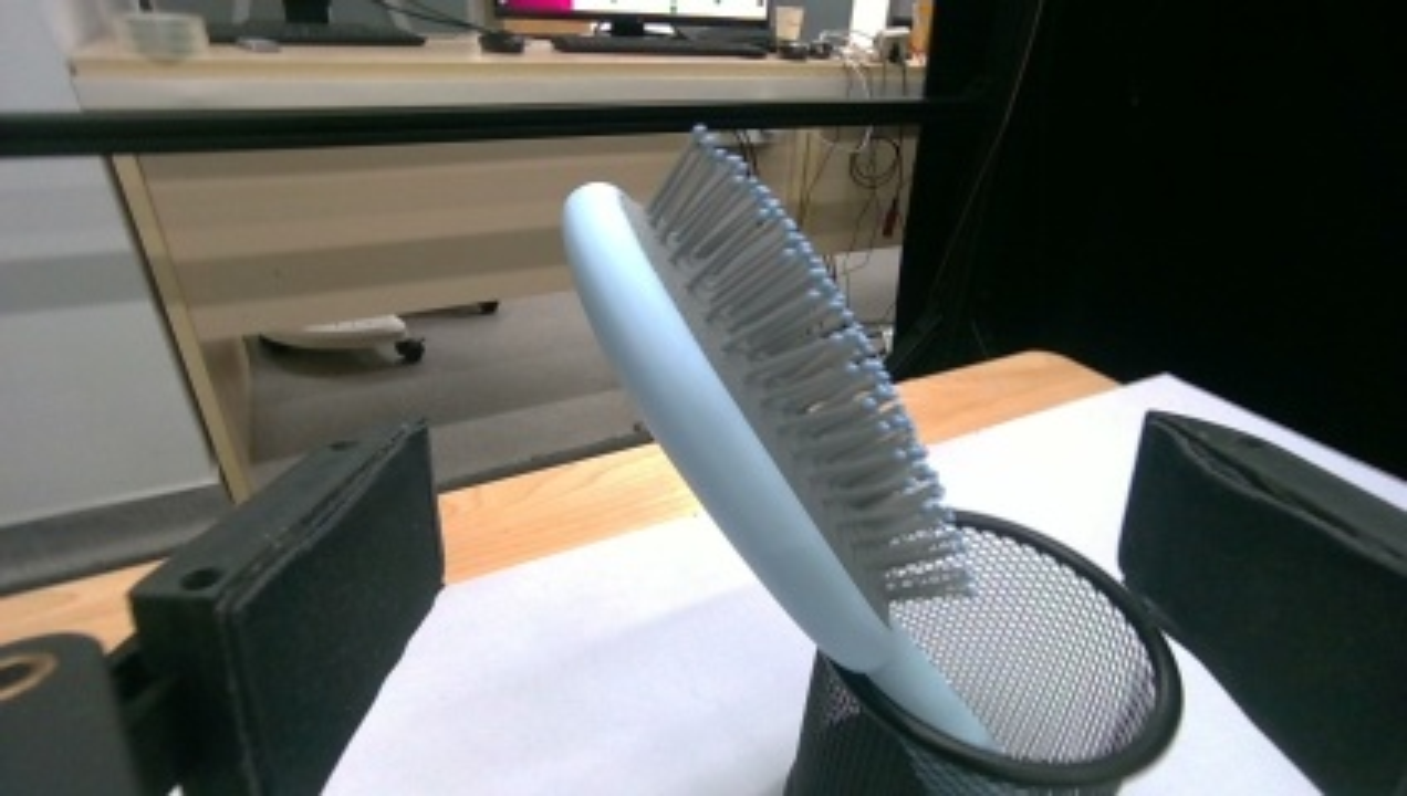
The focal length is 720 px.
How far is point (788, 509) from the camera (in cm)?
12.3
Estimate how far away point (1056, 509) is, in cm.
38.7
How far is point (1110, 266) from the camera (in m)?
1.349
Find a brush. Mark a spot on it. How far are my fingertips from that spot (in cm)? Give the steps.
Where the fingertips would meet: at (765, 445), depth ~ 11.4 cm
Brush: at (735, 343), depth ~ 12.2 cm
Forward = object depth - fingertip depth = 12.2 - 11.4 = 0.8 cm
Right of the fingertips ~ -0.4 cm
Down from the fingertips ~ -1.7 cm
Straight-line distance = sqrt(forward**2 + right**2 + down**2) = sqrt(0.8**2 + (-0.4)**2 + (-1.7)**2) = 1.9 cm
